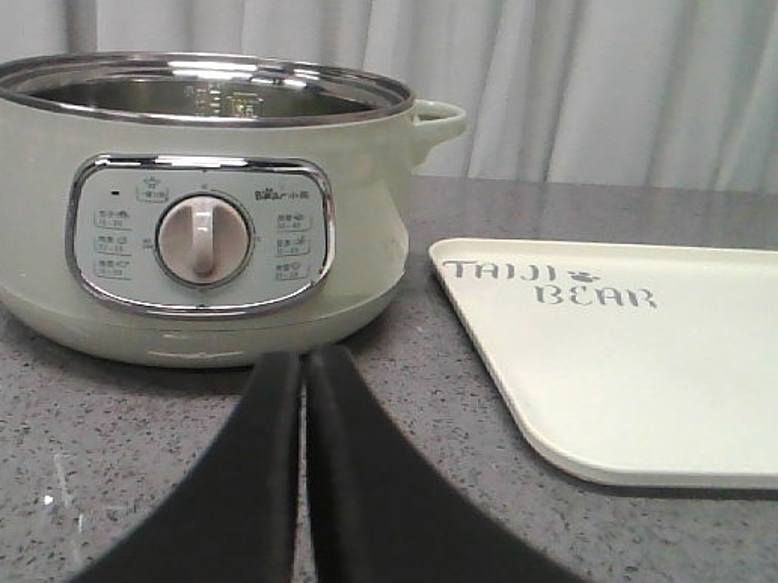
(1) my fingertips and the tray at pixel [641, 362], less than 20 centimeters apart?
a) No
b) Yes
Solution: a
